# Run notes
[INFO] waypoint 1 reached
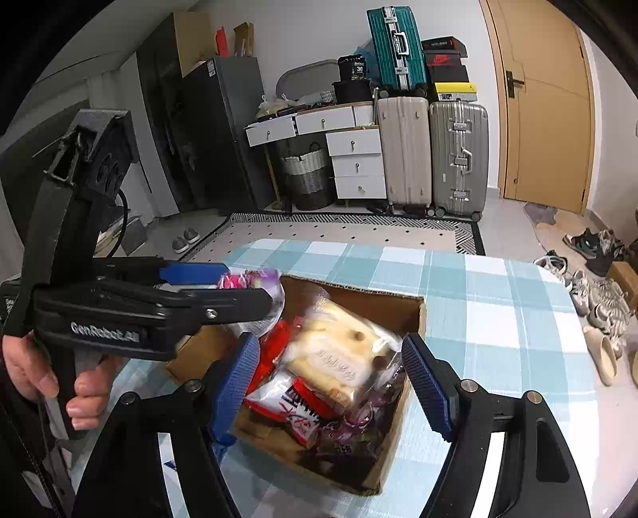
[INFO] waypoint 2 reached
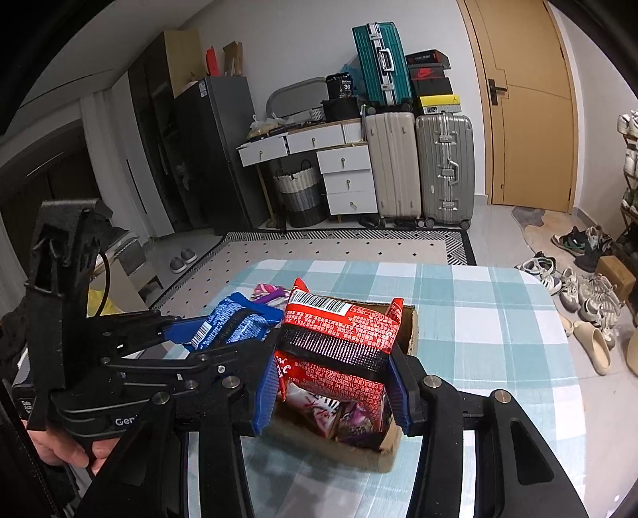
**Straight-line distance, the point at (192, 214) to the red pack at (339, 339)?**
2690 mm.

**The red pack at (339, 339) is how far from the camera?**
95 mm.

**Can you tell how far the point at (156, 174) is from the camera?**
2042 mm.

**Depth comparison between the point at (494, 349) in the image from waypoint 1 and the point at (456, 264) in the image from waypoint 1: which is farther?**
The point at (456, 264) in the image from waypoint 1.

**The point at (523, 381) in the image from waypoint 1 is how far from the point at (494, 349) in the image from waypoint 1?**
57 mm.

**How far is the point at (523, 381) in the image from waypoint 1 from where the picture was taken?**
190 mm.

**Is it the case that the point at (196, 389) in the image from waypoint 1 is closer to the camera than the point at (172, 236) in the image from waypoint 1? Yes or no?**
Yes.

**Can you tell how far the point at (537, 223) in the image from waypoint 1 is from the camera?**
1209 mm.

